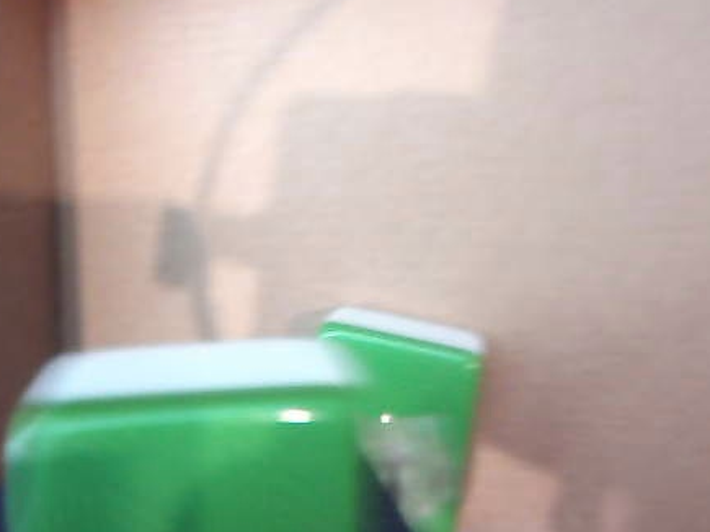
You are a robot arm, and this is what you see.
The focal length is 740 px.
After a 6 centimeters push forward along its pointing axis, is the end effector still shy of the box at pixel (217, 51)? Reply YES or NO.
YES
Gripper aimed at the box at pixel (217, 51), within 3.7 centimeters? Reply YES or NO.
YES
